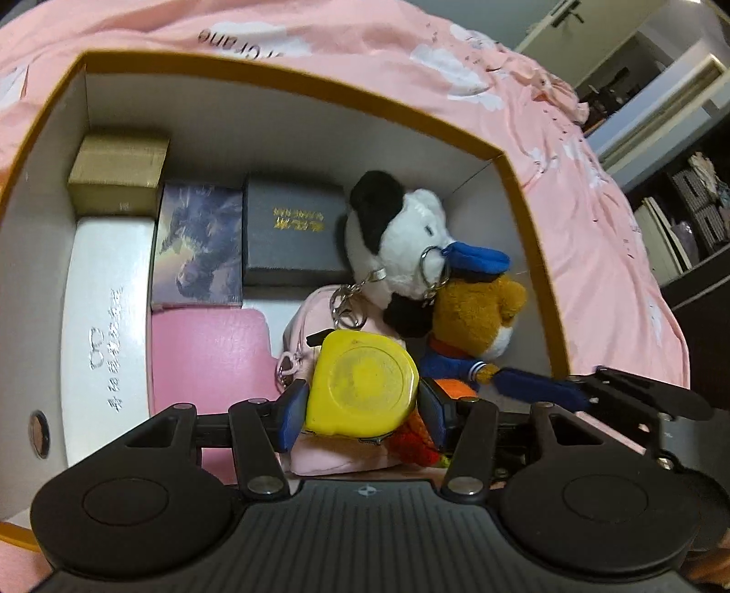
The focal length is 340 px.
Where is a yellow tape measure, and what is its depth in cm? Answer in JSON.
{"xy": [363, 383], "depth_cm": 14.6}
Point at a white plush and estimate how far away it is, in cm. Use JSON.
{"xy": [402, 247], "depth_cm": 20.2}
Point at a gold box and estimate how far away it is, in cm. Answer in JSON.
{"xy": [119, 178], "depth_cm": 14.2}
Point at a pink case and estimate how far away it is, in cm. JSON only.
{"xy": [210, 361], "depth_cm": 17.7}
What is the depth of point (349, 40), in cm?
36.8
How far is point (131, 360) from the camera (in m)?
0.148
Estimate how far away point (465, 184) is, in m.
0.273
